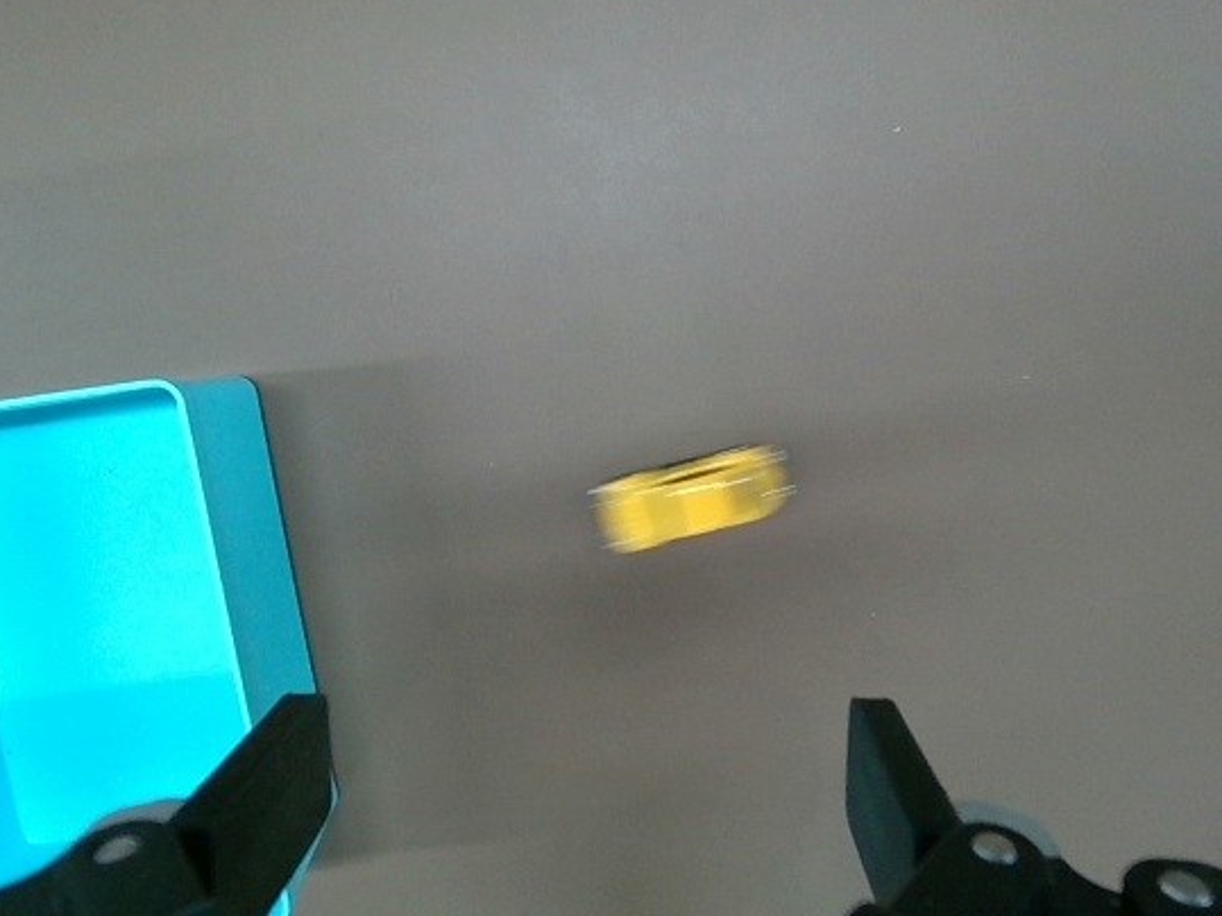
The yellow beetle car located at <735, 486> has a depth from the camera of 0.541 m.
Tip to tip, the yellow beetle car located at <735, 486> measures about 0.124 m.
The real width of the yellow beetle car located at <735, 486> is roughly 0.045 m.
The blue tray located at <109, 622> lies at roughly 0.587 m from the camera.
